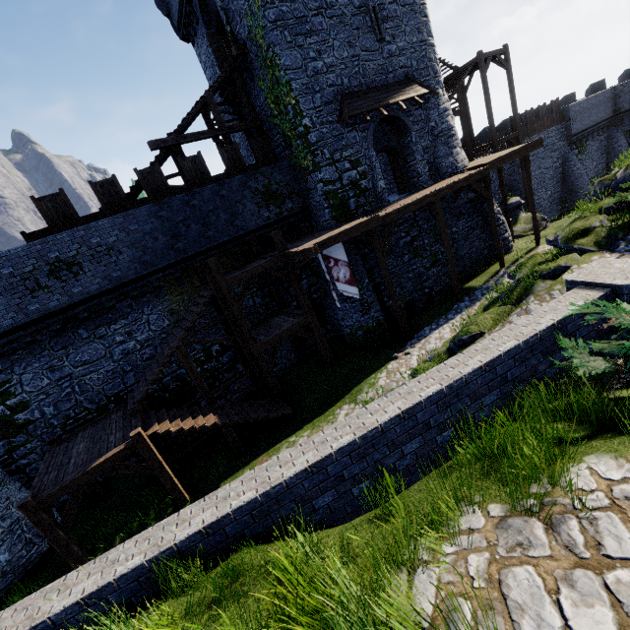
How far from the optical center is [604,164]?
3344cm

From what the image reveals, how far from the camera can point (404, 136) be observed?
17.9 meters

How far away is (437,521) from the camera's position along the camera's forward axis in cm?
293

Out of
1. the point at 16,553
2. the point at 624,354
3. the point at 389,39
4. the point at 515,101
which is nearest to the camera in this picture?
the point at 624,354

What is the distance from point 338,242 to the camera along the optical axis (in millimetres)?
12906

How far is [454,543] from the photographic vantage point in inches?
112

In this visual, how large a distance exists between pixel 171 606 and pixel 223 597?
0.74 metres

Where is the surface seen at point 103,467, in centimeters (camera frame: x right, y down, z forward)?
(-628, 453, 938)

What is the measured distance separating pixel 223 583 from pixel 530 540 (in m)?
3.12

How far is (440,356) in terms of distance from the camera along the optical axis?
35.7ft

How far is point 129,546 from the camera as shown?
13.5ft

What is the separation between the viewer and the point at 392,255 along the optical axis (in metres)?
17.2

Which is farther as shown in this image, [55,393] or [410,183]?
[410,183]

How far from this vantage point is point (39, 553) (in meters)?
11.1

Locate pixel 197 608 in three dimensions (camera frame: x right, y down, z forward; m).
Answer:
(-1.20, 3.00, 3.22)

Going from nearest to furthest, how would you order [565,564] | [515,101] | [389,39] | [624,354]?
[565,564] → [624,354] → [389,39] → [515,101]

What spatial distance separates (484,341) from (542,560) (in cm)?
342

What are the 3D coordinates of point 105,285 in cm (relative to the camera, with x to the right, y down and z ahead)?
(-868, -121, 1308)

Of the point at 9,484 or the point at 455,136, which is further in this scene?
the point at 455,136

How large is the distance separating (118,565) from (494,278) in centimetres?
1933

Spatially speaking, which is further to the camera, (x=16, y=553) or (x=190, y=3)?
(x=190, y=3)

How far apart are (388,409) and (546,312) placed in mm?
3310

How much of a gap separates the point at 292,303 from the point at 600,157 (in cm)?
3791
